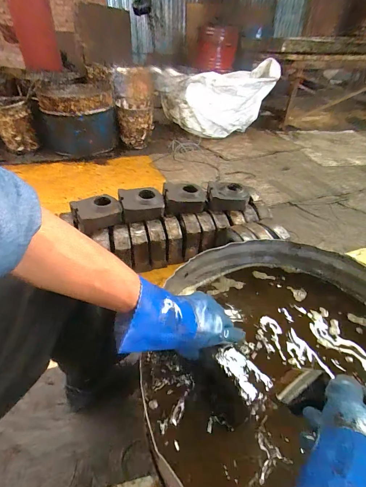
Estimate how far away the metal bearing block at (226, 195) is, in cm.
127.1
